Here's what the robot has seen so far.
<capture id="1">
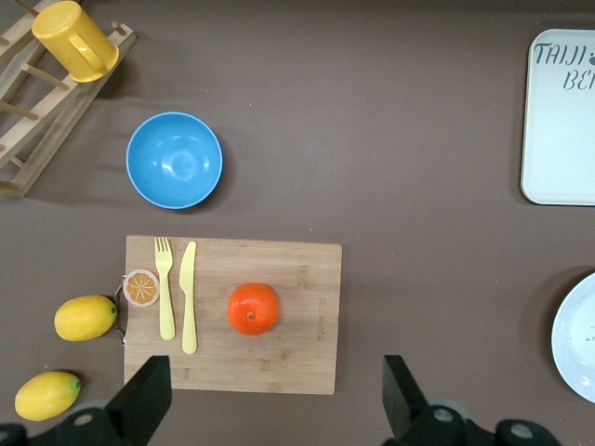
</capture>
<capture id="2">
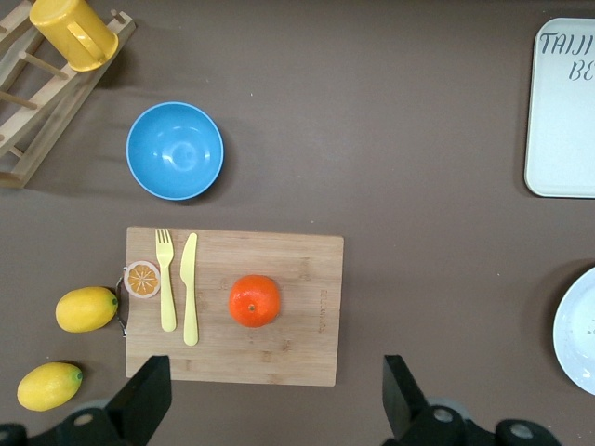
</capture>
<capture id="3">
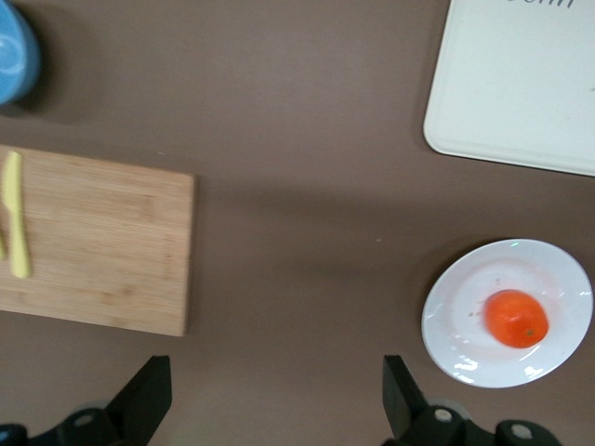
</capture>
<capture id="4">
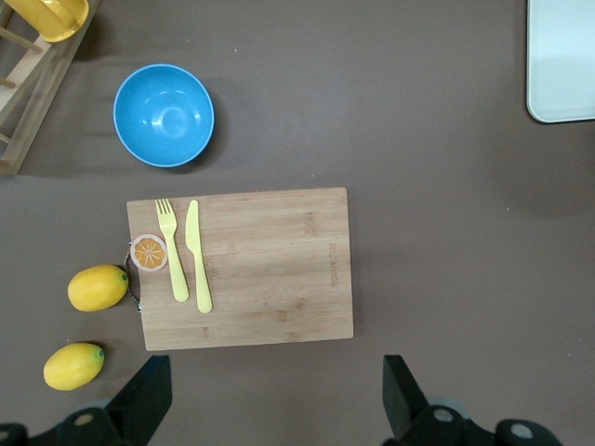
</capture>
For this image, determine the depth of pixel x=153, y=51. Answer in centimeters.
52.0 cm

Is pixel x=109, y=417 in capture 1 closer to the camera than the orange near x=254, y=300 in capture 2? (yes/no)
Yes

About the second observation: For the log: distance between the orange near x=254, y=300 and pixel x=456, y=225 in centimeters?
33.4 cm

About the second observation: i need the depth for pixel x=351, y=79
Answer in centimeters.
54.6 cm

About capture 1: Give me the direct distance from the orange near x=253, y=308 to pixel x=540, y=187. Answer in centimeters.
48.1 cm

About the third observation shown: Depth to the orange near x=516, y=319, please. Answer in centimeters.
47.4 cm

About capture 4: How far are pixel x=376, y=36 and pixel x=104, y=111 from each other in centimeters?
41.6 cm

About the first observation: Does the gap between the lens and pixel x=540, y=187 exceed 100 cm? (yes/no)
No

